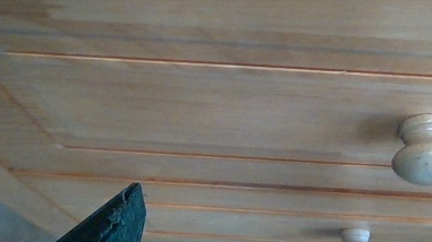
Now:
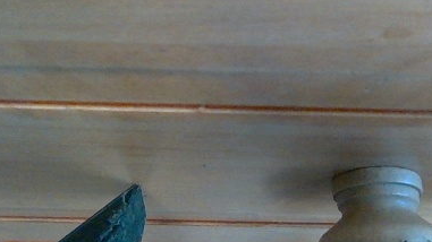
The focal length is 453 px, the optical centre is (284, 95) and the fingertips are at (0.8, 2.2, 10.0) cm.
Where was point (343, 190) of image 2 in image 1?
[408, 128]
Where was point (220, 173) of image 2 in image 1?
[334, 116]
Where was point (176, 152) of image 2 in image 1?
[316, 99]
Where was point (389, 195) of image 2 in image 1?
out of view
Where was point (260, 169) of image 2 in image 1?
[358, 113]
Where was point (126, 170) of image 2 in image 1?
[279, 112]
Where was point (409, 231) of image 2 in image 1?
out of view
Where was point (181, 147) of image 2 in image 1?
[321, 96]
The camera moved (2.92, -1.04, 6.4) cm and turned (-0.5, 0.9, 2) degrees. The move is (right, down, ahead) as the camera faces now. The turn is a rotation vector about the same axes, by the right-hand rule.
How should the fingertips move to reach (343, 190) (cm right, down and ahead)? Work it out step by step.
In image 1: (408, 128)
Lens distortion: small
Corrected for the turn = (408, 128) rotated by (0.5, -0.9, -2) degrees = (401, 120)
Disparity in y = 120 - 190 = -70 px
Pixels from centre = 120 - 95 = 25 px
Depth = (focal length × move down - pixels from centre × move ahead) / disparity = (453 × (-1.04) - 25 × 6.4) / (-70) = (-471.12 - 160) / (-70) = -631.12 / (-70) = 9.0 cm
Right of the camera = (x - centre x) × depth / focal length = (343 - 284) × 9.0 / 453 = 1.2 cm
Down from the camera = (y - centre y) × depth / focal length = (190 - 95) × 9.0 / 453 = 1.9 cm
From the fingertips = (right, down, depth) - fingertips = (1.2, 1.9, 9.0) - (0.8, 2.2, 10.0) = (0.4, -0.3, -1.0) cm
Between the fingers? yes
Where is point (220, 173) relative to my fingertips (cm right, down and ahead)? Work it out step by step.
In image 1: (334, 116)
Lens distortion: small
Corrected for the turn = (334, 116) rotated by (0.5, -0.9, -2) degrees = (327, 110)
Disparity in x = 327 - 220 = 107 px
Pixels from centre = 327 - 284 = 43 px
Depth = (focal length × move right - pixels from centre × move ahead) / disparity = (453 × 2.92 - 43 × 6.4) / 107 = (1322.76 - 275.2) / 107 = 1047.56 / 107 = 9.8 cm
Right of the camera = (x - centre x) × depth / focal length = (220 - 284) × 9.8 / 453 = -1.4 cm
Down from the camera = (y - centre y) × depth / focal length = (173 - 95) × 9.8 / 453 = 1.7 cm
From the fingertips = (right, down, depth) - fingertips = (-1.4, 1.7, 9.8) - (0.8, 2.2, 10.0) = (-2.2, -0.5, -0.2) cm
Between the fingers? maybe
